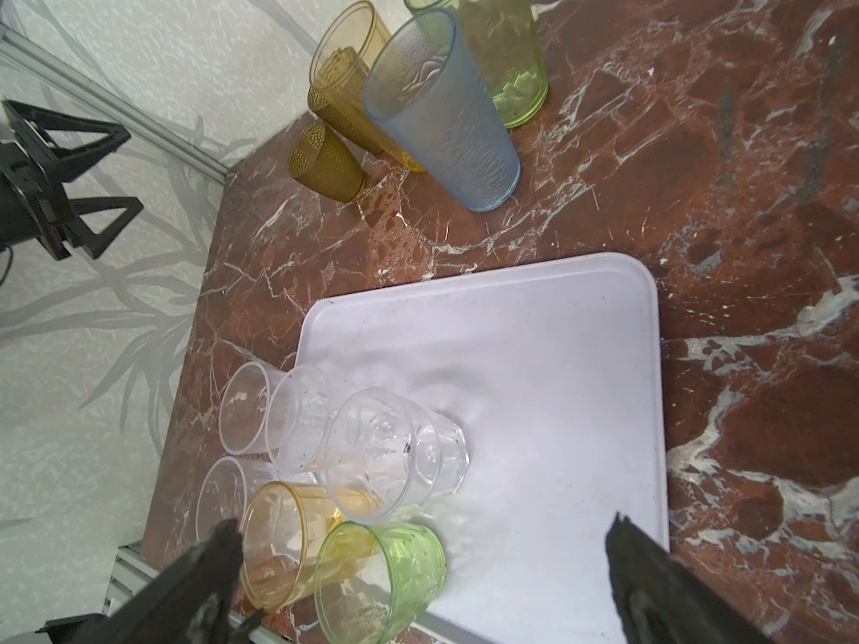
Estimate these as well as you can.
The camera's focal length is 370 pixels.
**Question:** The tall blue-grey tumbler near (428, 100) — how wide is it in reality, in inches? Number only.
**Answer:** 3.1

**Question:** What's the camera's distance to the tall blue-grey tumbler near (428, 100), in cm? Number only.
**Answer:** 24.4

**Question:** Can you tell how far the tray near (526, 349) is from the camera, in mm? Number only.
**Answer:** 299

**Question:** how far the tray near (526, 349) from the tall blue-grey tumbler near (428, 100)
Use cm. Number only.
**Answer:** 18.6

